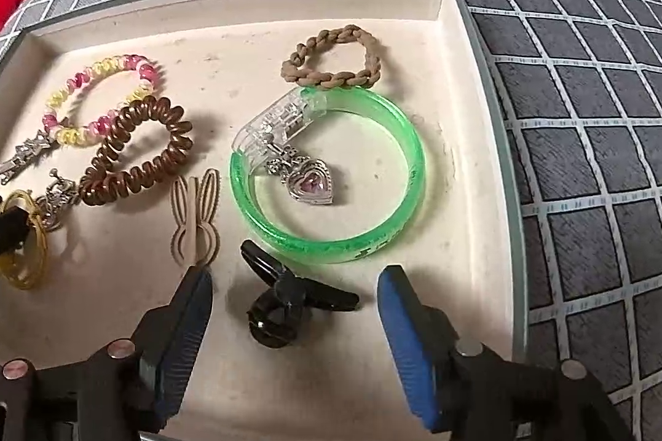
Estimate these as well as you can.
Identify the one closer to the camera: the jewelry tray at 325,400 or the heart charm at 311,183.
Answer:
the jewelry tray
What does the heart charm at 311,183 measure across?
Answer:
18 mm
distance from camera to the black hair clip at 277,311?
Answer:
119 mm
